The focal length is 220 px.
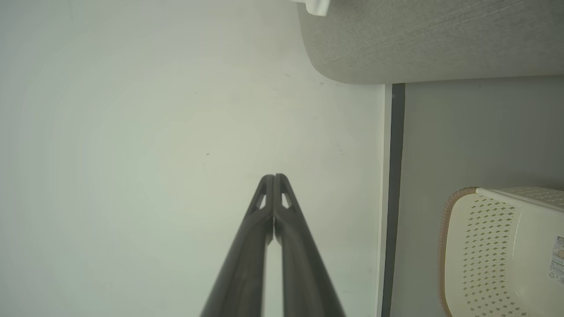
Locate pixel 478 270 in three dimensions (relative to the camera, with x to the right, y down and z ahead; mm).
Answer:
(393, 192, 407)

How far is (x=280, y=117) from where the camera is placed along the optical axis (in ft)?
1.90

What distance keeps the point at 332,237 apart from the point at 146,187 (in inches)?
22.20

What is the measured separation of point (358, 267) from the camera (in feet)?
2.38

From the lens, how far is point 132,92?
20.29 inches

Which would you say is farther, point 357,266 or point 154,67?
point 357,266

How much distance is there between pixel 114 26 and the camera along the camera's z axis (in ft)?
1.55

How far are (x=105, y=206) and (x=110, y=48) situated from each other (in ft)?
1.34

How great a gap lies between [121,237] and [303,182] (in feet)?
1.80

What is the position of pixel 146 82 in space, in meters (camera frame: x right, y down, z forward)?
(-0.332, -0.228, 0.514)

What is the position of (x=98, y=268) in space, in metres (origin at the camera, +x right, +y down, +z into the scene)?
(-0.551, 0.282, 0.612)

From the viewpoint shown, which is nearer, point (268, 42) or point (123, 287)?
point (268, 42)

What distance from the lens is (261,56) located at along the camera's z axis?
0.54 meters

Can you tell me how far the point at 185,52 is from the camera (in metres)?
0.51

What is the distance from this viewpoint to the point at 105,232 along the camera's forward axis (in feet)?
1.94

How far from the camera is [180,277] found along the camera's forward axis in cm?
65.5

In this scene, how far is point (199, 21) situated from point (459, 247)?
0.74 metres

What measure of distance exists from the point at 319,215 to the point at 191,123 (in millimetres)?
450

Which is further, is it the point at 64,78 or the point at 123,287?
the point at 123,287

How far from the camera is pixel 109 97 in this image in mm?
512

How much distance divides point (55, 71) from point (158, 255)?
543 mm
